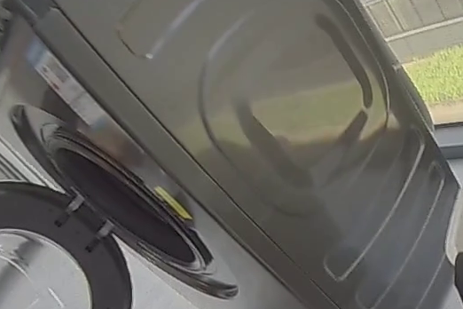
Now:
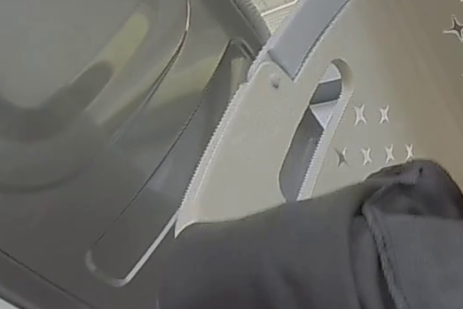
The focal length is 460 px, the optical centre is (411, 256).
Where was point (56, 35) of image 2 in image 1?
[319, 123]
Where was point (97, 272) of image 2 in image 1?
[328, 271]
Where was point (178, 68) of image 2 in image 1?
[380, 144]
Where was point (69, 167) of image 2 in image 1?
[322, 205]
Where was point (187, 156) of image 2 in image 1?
[382, 203]
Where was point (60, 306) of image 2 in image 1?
[308, 289]
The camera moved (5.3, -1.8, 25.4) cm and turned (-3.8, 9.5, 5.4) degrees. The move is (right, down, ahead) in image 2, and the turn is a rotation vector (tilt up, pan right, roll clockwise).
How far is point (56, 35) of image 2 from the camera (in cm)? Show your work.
In image 1: (319, 123)
Lens distortion: too large to triangulate
Estimated depth ≈ 29.4 cm
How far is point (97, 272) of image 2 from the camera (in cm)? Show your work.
In image 1: (328, 271)
Lens distortion: too large to triangulate
Estimated depth ≈ 34.4 cm
